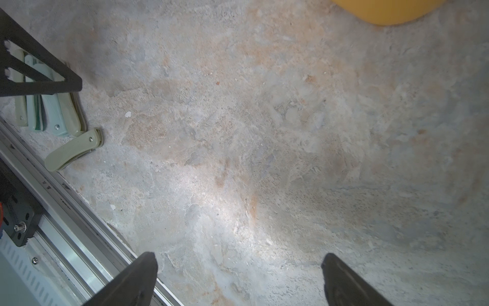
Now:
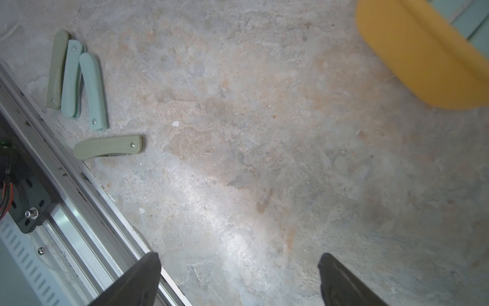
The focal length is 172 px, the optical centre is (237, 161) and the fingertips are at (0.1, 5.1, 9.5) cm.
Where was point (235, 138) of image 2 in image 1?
[184, 115]
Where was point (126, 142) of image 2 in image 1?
[85, 138]
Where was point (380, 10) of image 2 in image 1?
out of view
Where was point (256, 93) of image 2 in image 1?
[196, 64]
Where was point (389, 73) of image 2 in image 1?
[328, 2]
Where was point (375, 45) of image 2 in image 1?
out of view
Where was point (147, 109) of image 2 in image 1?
[101, 106]
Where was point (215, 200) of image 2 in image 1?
[176, 182]
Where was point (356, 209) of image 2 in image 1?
[316, 163]
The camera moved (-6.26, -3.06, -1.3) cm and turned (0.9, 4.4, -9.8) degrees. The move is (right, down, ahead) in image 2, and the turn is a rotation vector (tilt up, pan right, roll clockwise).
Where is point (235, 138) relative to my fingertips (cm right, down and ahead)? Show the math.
Match in image 1: (184, 115)
Lens distortion: small
Corrected for the turn = (184, 115) rotated by (-0.9, -4.4, 9.8) degrees = (178, 107)
Disparity in x = 178 - 235 = -57 px
Pixels from centre = 178 - 237 = -59 px
Depth = (focal length × move right - pixels from centre × move ahead) / disparity = (172 × (-6.26) - (-59) × (-1.3)) / (-57) = (-1076.72 - 76.7) / (-57) = -1153.42 / (-57) = 20.2 cm
Right of the camera ≈ -0.2 cm
Down from the camera ≈ -2.5 cm
Offset = (right, down, depth) - fingertips = (-0.2, -2.5, 20.2) - (0.1, 5.1, 9.5) = (-0.3, -7.6, 10.7) cm
Is that point where the fingertips would close? no
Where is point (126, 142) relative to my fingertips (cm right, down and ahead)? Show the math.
Match in image 1: (85, 138)
Lens distortion: small
Corrected for the turn = (85, 138) rotated by (-0.9, -4.4, 9.8) degrees = (67, 111)
Disparity in x = 67 - 126 = -59 px
Pixels from centre = 67 - 237 = -170 px
Depth = (focal length × move right - pixels from centre × move ahead) / disparity = (172 × (-6.26) - (-170) × (-1.3)) / (-59) = (-1076.72 - 221) / (-59) = -1297.72 / (-59) = 22.0 cm
Right of the camera = (x - centre x) × depth / focal length = (126 - 237) × 22.0 / 172 = -14.2 cm
Down from the camera = (y - centre y) × depth / focal length = (142 - 161) × 22.0 / 172 = -2.4 cm
Offset = (right, down, depth) - fingertips = (-14.2, -2.4, 22.0) - (0.1, 5.1, 9.5) = (-14.3, -7.5, 12.5) cm
Is that point where the fingertips would close? no
